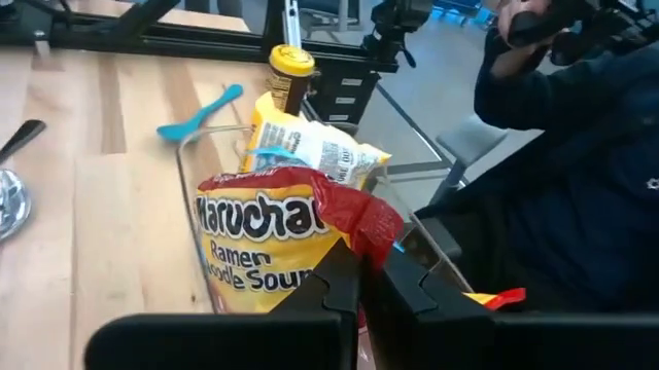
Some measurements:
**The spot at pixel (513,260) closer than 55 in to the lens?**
yes

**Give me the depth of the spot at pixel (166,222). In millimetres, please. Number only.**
300

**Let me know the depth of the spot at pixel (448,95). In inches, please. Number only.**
117.7

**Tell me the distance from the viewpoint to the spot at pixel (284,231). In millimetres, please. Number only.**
107

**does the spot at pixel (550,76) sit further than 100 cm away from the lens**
no

